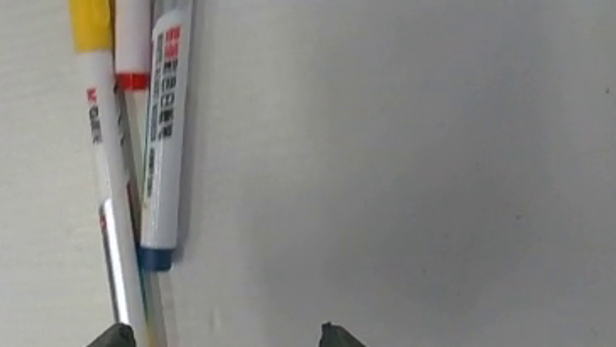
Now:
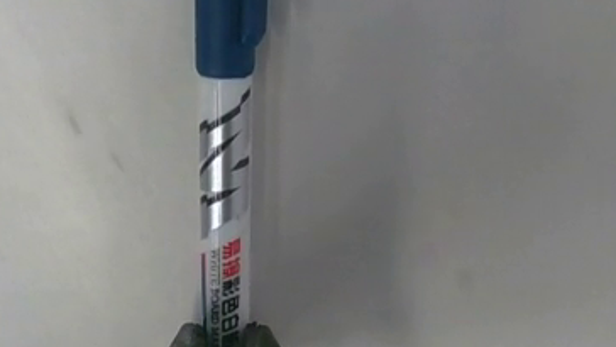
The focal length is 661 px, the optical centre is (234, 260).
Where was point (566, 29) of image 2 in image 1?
out of view
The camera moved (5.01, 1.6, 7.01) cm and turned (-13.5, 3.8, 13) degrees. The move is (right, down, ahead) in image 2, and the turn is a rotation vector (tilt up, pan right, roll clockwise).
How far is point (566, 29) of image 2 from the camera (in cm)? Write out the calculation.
Same point in image 1: out of view, so can't triangulate
Estimated depth ≈ 11.9 cm
